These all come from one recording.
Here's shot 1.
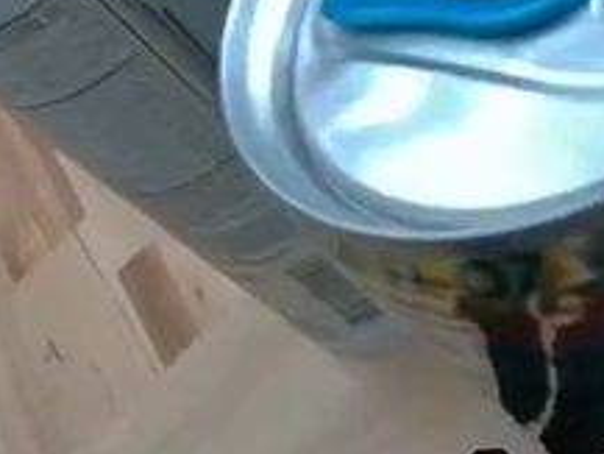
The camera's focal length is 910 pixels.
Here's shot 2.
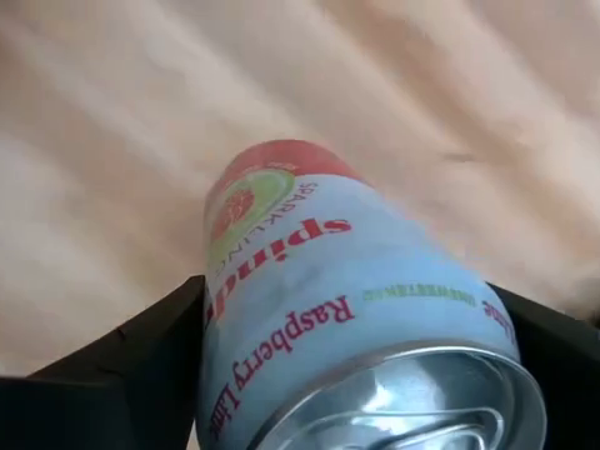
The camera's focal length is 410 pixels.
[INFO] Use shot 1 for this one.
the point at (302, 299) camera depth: 20.1 centimetres
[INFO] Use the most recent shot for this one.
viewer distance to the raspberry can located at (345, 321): 6.4 centimetres
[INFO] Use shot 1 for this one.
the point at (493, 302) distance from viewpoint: 7.7 centimetres
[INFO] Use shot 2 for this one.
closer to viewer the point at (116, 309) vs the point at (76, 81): the point at (76, 81)
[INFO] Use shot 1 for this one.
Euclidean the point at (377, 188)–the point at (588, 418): 3.5 centimetres
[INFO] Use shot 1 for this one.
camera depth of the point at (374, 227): 7.6 centimetres
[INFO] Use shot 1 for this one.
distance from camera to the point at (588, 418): 9.0 centimetres
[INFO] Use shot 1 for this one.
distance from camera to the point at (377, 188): 7.9 centimetres
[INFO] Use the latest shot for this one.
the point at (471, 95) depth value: 18.0 centimetres
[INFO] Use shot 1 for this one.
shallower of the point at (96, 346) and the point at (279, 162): the point at (279, 162)
